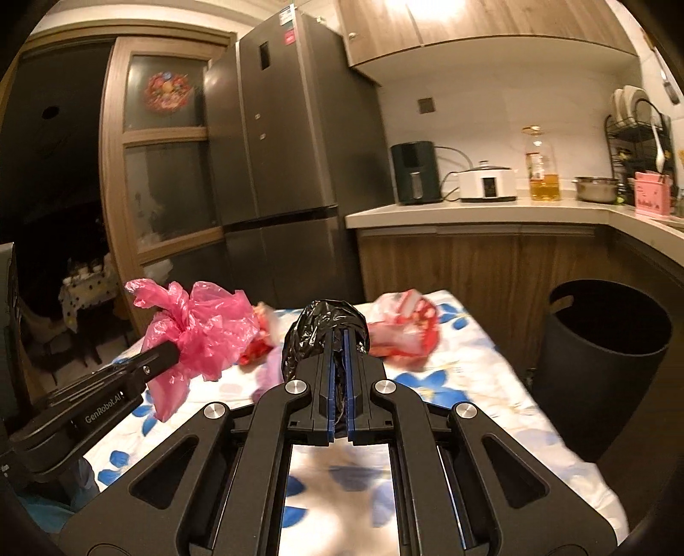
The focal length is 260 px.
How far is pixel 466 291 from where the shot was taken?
2.754 feet

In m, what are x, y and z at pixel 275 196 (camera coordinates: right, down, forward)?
(-0.257, -0.304, 0.998)

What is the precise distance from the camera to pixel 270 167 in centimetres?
96.3

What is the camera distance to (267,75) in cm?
81.9

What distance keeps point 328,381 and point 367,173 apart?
1.165 meters

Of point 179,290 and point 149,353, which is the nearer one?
point 149,353

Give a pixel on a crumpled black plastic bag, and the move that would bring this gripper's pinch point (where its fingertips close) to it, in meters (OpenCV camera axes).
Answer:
(325,329), offset (-0.008, -0.005, 0.010)

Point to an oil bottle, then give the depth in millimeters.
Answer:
(543,167), 783 millimeters

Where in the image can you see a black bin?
(599, 355)

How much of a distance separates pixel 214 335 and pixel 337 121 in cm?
99.9

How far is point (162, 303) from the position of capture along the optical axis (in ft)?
0.536

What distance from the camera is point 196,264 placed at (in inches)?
49.66

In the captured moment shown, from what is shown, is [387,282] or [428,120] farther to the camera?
[428,120]

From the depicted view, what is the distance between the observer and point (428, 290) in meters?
0.919

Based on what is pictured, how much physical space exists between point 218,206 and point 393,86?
1197mm

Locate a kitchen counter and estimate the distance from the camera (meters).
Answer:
[470, 212], 0.742 meters

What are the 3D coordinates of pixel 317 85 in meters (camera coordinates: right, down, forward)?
(-0.081, -0.716, 0.811)

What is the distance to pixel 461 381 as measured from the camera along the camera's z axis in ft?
0.910

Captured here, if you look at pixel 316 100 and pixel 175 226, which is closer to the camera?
pixel 316 100

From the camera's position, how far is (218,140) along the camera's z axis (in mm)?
1097

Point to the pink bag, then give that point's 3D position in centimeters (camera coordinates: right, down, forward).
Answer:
(201, 329), at (-10.5, 4.4, 17.6)

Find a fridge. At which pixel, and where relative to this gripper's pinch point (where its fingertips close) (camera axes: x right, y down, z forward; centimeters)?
[291,171], offset (-18.0, -41.4, 78.7)

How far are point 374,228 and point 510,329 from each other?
2.099 ft
